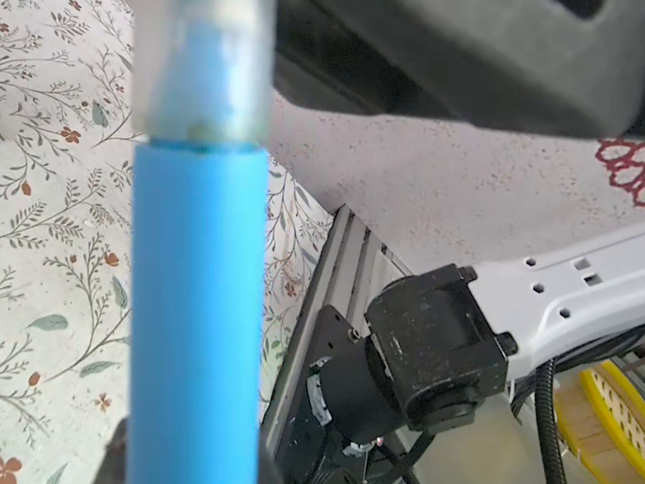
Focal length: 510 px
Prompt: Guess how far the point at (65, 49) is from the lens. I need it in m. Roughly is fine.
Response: 0.45 metres

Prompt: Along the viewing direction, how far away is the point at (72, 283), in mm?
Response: 327 millimetres

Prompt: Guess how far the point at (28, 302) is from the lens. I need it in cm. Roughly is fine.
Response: 30 centimetres

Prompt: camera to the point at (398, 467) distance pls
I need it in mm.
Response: 474 millimetres

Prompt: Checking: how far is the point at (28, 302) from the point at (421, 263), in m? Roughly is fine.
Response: 0.55 metres

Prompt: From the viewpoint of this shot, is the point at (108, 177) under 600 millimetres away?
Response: yes

